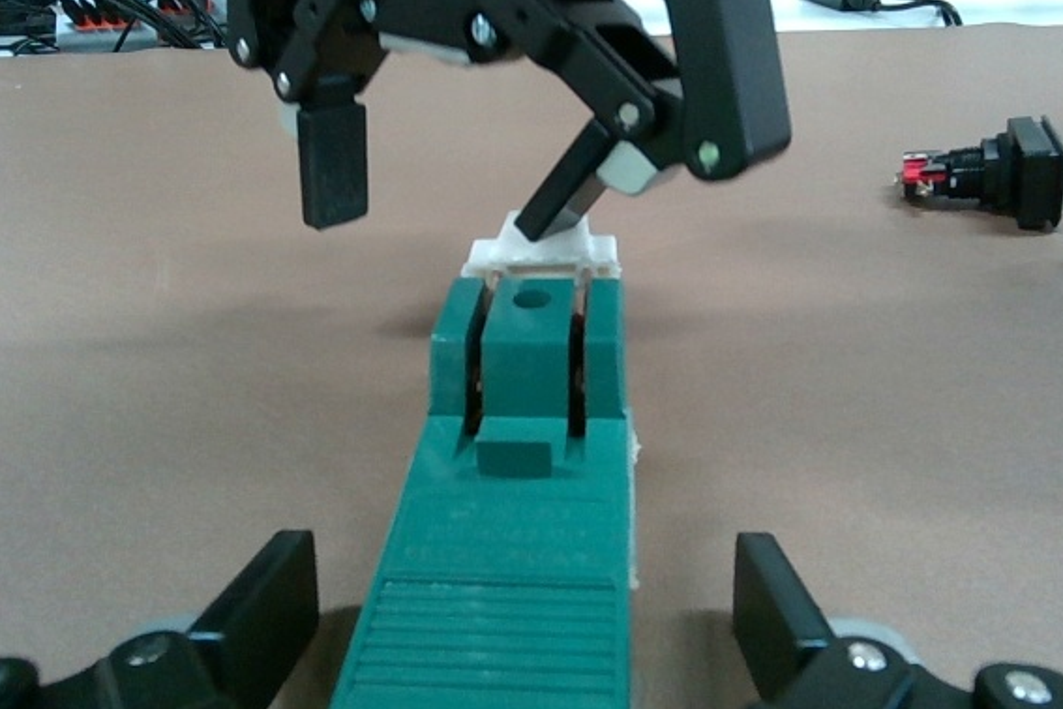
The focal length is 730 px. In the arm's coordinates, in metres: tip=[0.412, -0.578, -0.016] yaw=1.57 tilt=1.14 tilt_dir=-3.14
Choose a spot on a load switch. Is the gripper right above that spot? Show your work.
Load switch: pixel (510, 556)
Going straight down, the gripper lands at: (526, 575)
Offset right in the picture ≈ 0.001 m
Offset up in the picture ≈ -0.026 m, ignoring height (the point only appears above the landing spot because of the viewpoint)
Picture right, in the arm's axes = (cos(yaw), sin(yaw)) = (cos(1.57), sin(1.57)) = (0.001, 1.000)
Picture up, in the arm's axes = (-sin(yaw), cos(yaw)) = (-1.000, 0.001)
Move = offset right × picture right + offset up × picture up = 0.001 × (0.001, 1.000) + (-0.026) × (-1.000, 0.001) = (0.026, 0.001) m
Goal = tip + move = (0.412, -0.578) + (0.026, 0.001) = (0.438, -0.577) m
Length of the move = √(0.026² + 0.001²) = 0.026 m
Lined up (within 0.02 m)? 0.026 ≥ 0.02, so no
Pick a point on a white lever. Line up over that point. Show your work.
White lever: pixel (548, 241)
Going straight down, the gripper lands at: (526, 575)
Offset right in the picture ≈ 0.006 m
Offset up in the picture ≈ 0.070 m
Picture right, in the arm's axes = (cos(yaw), sin(yaw)) = (cos(1.57), sin(1.57)) = (0.001, 1.000)
Picture up, in the arm's axes = (-sin(yaw), cos(yaw)) = (-1.000, 0.001)
Move = offset right × picture right + offset up × picture up = 0.006 × (0.001, 1.000) + 0.070 × (-1.000, 0.001) = (-0.070, 0.006) m
Goal = tip + move = (0.412, -0.578) + (-0.070, 0.006) = (0.342, -0.572) m
Length of the move = √((-0.070)² + 0.006²) = 0.070 m
Lined up already (within 0.02 m)? 0.070 ≥ 0.02, so no
